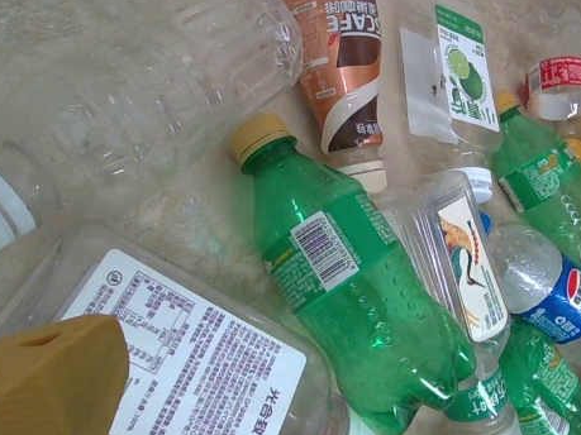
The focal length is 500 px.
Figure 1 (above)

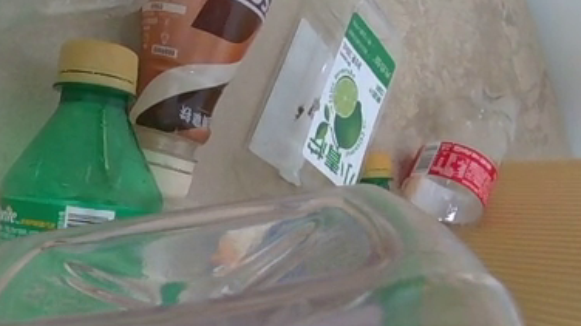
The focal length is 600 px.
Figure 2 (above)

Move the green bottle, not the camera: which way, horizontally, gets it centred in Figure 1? left
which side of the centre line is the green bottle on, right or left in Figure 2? left
